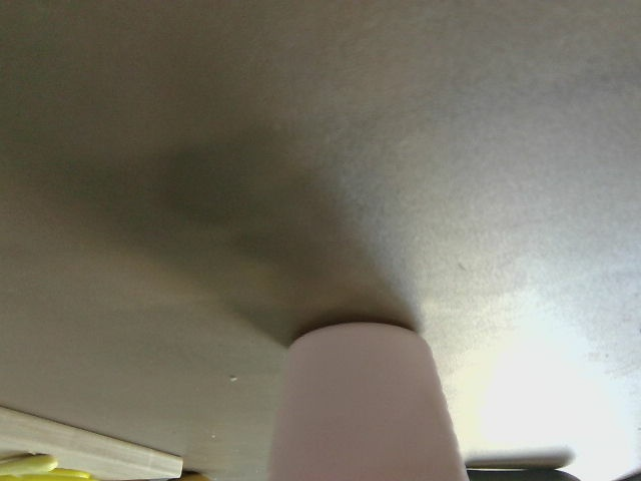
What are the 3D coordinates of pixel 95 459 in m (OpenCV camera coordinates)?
(-0.164, 0.160, 0.335)

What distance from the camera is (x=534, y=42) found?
7.5 cm

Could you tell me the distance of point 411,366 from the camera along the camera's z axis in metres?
0.151

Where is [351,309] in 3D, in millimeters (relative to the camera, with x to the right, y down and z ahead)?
(10, 24, 159)

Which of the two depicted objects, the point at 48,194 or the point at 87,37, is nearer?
the point at 87,37

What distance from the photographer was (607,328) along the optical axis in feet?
0.568

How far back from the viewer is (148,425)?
1.027 ft

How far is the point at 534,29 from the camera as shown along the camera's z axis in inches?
2.89

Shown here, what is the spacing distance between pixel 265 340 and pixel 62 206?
0.095 m

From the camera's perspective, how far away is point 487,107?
8.6 centimetres

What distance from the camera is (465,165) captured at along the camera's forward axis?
0.327 feet

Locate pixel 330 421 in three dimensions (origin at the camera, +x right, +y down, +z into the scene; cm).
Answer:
(0.2, 5.4, 13.7)

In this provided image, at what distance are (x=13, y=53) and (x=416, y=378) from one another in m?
0.132

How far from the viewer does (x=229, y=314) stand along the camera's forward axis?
163 millimetres

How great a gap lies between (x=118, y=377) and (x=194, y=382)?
3.6 centimetres

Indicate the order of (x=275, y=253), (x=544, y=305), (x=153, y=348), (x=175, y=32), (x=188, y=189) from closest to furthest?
(x=175, y=32) → (x=188, y=189) → (x=275, y=253) → (x=544, y=305) → (x=153, y=348)

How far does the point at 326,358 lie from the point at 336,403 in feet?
0.056

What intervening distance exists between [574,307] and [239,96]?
135mm

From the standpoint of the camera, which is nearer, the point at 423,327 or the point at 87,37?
the point at 87,37

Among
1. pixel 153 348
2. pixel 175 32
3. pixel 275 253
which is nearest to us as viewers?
pixel 175 32

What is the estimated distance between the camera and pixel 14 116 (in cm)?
8.9
